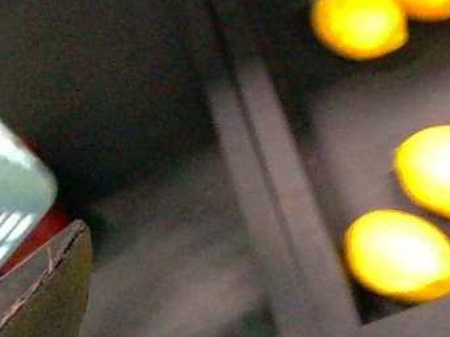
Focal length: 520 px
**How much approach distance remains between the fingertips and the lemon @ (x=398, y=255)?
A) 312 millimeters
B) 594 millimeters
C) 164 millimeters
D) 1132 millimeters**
C)

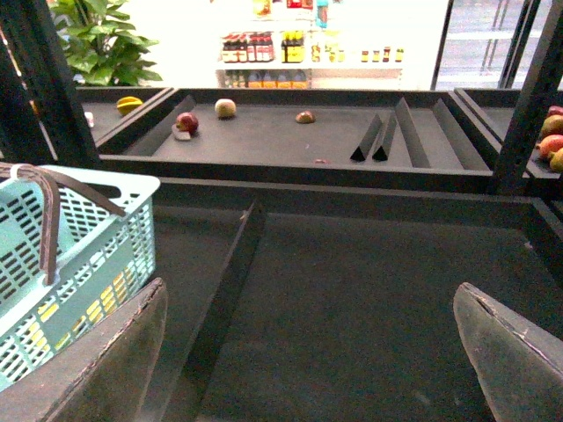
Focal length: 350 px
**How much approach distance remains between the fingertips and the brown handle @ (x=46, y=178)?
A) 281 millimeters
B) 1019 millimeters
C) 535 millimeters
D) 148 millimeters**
A)

